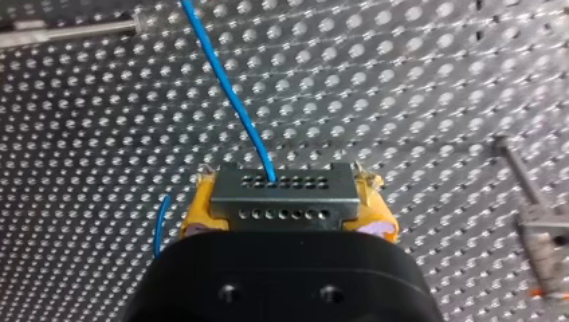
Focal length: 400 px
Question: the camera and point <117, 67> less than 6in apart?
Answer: no

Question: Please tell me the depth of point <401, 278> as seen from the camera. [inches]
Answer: roughly 3.1in

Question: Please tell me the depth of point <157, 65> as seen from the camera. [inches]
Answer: roughly 13.5in

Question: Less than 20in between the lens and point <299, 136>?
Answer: yes

